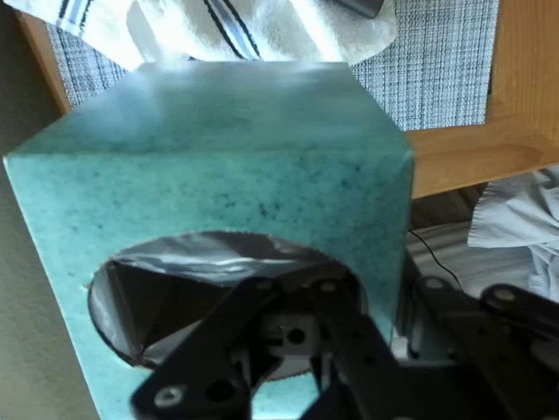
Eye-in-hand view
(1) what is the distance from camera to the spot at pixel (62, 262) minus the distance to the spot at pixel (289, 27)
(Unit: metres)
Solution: -0.166 m.
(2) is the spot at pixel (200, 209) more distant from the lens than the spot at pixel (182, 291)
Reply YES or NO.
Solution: NO.
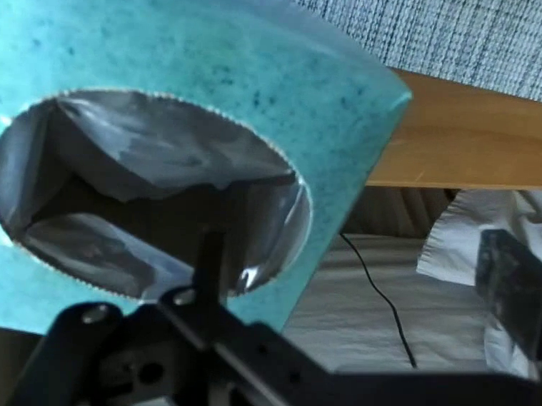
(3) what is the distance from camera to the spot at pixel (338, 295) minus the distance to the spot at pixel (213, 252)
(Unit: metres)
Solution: 0.454 m.
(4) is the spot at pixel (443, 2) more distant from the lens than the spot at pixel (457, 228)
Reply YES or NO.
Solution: NO.
